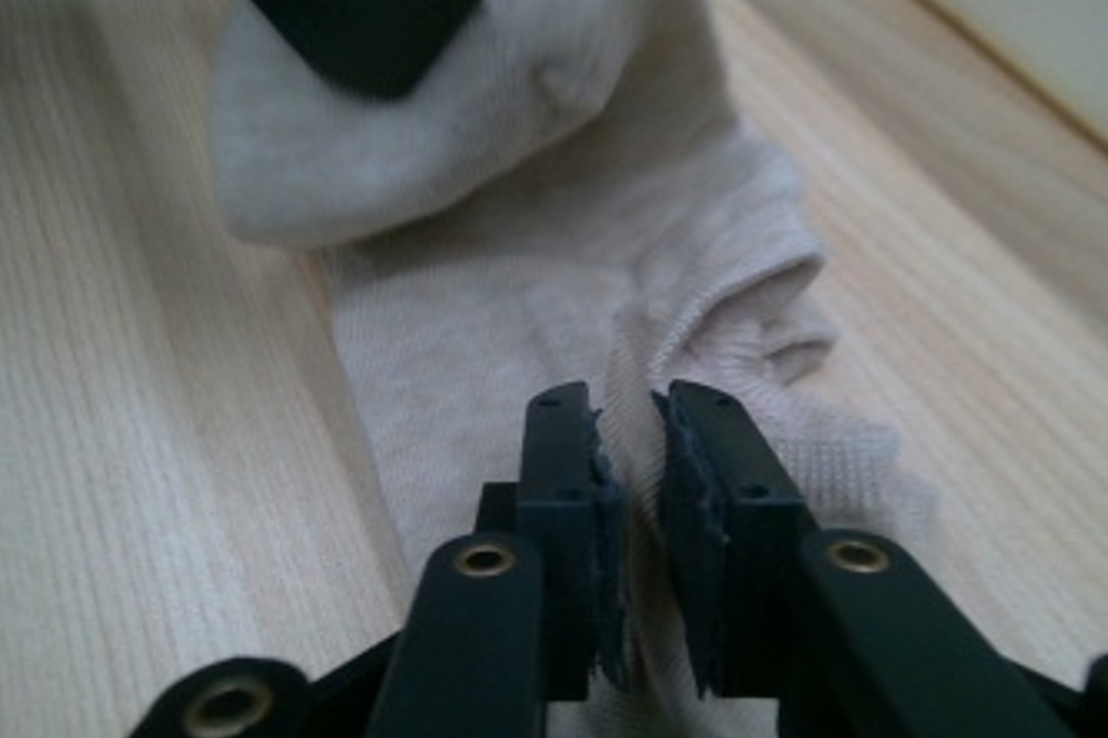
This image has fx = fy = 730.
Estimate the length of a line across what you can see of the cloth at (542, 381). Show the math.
Physical span ~ 7.3 cm
Opposite edges: (379, 467), (812, 240)
Span in the image = sqrt((812 - 379)**2 + (467 - 240)**2) = 489 px
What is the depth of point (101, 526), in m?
0.115
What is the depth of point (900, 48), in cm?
18.1
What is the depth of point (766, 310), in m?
0.115
